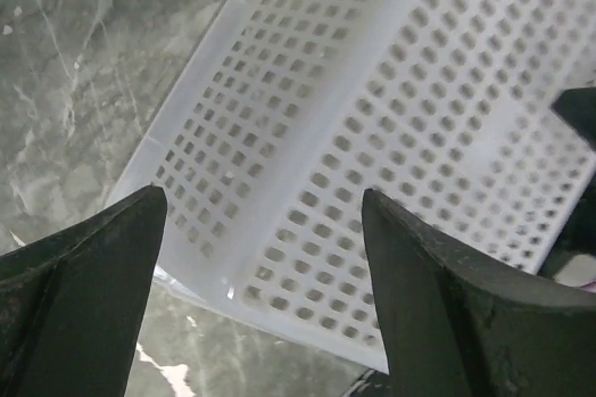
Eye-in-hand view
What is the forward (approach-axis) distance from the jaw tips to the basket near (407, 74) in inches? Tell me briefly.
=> Close to 3.0in.
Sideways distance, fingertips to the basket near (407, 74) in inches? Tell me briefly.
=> Probably 2.2in right.
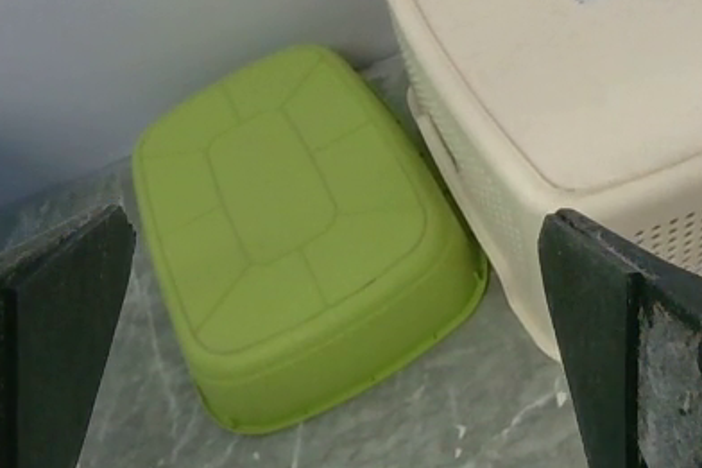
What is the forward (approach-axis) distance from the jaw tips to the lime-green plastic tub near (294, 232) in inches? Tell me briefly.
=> Close to 9.0in.
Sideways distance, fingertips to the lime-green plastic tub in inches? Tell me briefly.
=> Probably 2.1in left.
